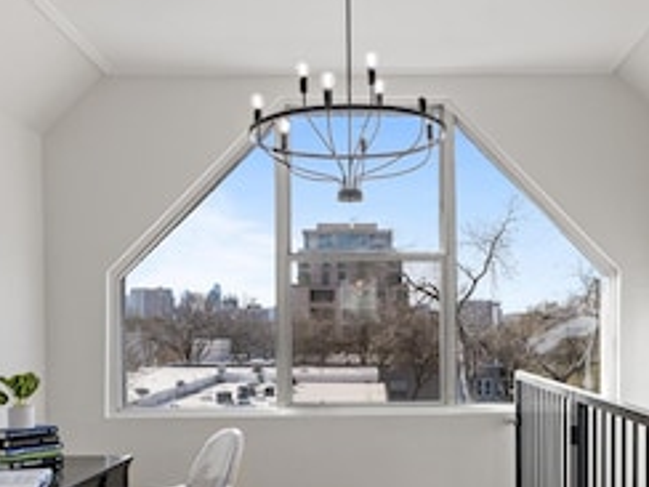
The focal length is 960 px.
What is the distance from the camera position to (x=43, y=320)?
5.26 meters

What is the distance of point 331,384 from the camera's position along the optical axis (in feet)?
17.5

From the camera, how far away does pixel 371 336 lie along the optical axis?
5.36 meters

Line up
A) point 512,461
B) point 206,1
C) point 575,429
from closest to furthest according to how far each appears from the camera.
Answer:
point 575,429 → point 206,1 → point 512,461

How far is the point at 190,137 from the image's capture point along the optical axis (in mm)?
5294

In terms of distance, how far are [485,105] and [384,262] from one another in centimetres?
102

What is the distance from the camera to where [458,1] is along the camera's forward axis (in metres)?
4.19

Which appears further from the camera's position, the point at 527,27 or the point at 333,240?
the point at 333,240

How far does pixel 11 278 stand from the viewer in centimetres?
487

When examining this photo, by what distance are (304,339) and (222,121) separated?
127 cm

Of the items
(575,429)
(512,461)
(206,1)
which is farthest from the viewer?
(512,461)

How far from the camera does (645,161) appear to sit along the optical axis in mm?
5194

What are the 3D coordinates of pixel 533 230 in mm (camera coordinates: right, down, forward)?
(1178, -71, 5348)

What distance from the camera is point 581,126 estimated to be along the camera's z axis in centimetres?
523

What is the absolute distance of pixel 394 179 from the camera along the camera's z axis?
17.6 ft

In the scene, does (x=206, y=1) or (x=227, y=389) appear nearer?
(x=206, y=1)

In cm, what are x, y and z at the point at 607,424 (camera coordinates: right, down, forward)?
(90, 57, 294)

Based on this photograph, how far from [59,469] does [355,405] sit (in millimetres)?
2002

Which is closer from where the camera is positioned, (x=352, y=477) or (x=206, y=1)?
(x=206, y=1)

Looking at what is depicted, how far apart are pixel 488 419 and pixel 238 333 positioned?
57.9 inches

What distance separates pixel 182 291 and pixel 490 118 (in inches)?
76.9

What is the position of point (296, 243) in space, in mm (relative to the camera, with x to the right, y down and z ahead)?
(-147, 8, 5410)

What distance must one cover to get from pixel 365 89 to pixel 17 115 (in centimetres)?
177
